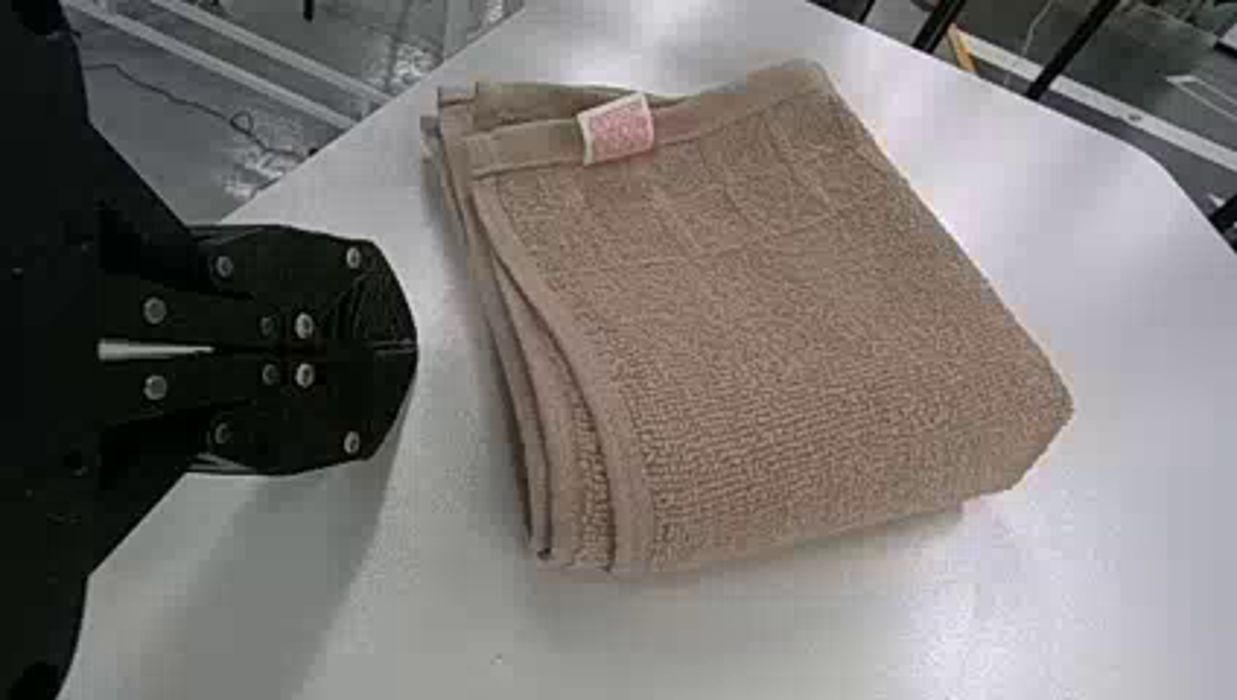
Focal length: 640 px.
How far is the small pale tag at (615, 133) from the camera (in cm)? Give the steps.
True span ≈ 2.5 cm
Edge pixels: (606, 103), (623, 155)
Span in the image = √((623 − 606)² + (155 − 103)²) = 55 px
Depth = focal length × true span ÷ span in the image = 640 × 2.5 ÷ 55 = 29.1 cm
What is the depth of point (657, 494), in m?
0.166
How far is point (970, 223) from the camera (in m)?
0.394
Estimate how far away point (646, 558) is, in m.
0.166
